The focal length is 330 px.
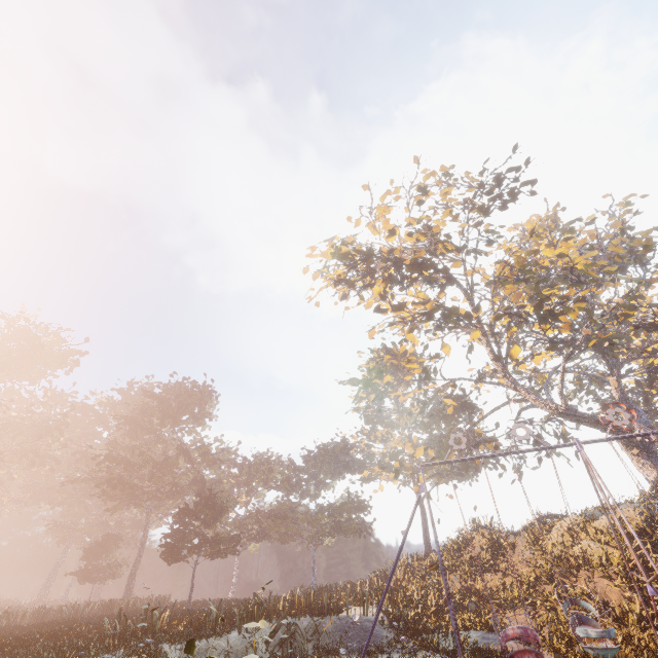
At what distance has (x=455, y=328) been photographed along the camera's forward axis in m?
25.7

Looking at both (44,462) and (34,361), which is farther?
(34,361)

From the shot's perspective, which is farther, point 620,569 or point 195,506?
point 195,506

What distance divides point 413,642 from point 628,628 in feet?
26.8

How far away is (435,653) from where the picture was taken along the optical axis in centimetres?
1255

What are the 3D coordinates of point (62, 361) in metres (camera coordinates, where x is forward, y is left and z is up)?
(53.34, 43.26, -5.25)

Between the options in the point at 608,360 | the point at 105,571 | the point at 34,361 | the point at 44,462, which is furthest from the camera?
the point at 34,361

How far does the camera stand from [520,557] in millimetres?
19047

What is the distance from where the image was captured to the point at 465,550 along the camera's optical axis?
962 inches

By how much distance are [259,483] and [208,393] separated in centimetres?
1811

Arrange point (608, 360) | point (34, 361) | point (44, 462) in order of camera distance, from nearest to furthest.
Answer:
1. point (608, 360)
2. point (44, 462)
3. point (34, 361)

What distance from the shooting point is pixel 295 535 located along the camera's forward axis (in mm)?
48188

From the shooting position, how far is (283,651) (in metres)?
12.6

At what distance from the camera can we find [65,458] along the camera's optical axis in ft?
191

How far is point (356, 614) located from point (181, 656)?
9.00 m

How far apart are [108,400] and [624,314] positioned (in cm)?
6993

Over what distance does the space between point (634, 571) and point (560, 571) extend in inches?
131

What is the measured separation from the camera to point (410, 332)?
2664 cm

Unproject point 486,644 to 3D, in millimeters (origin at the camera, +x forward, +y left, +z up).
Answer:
(12945, -6210, -12399)

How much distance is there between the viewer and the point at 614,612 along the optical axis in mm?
13117

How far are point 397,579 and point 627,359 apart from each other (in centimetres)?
2610

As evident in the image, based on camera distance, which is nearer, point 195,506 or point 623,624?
point 623,624

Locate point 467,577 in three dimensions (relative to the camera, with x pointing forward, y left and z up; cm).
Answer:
(2200, -925, -1660)
